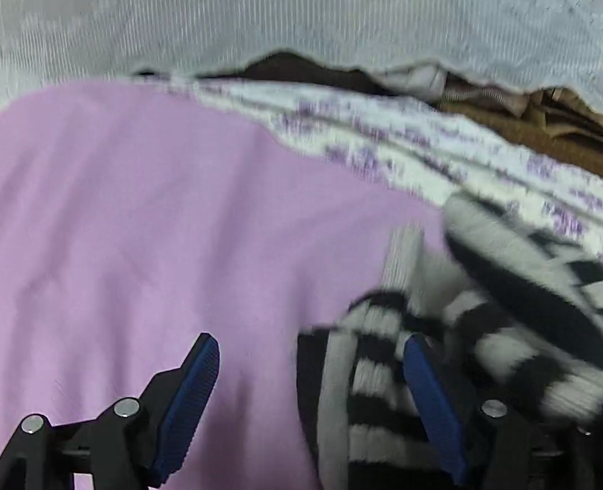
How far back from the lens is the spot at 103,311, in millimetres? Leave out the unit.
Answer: 176
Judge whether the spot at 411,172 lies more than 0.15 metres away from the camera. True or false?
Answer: true
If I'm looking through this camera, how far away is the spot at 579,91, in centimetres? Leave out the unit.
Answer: 37.4
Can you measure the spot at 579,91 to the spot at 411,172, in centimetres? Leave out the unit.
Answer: 38.4
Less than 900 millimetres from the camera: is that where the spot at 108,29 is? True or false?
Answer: true
